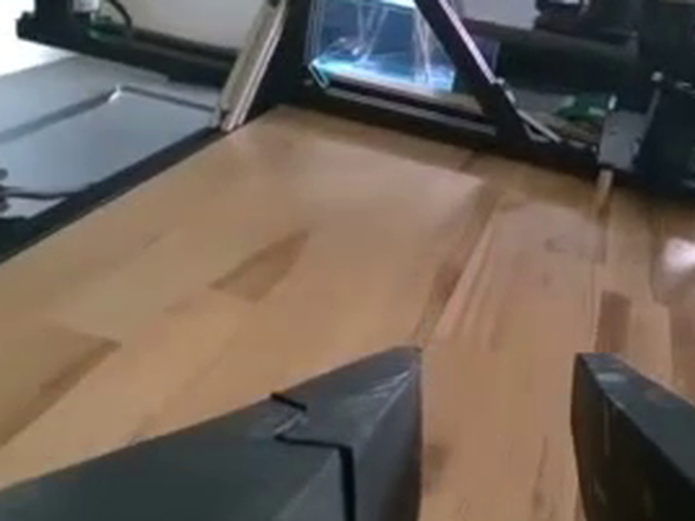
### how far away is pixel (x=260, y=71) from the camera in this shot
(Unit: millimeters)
733 millimeters.

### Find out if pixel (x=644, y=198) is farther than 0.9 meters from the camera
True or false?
False.

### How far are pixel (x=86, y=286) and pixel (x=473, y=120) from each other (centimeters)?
43.1 centimeters.

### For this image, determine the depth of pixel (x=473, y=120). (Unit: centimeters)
77.4 centimeters.

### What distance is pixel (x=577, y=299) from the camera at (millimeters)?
523 millimeters.

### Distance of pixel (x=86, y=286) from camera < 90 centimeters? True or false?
True.

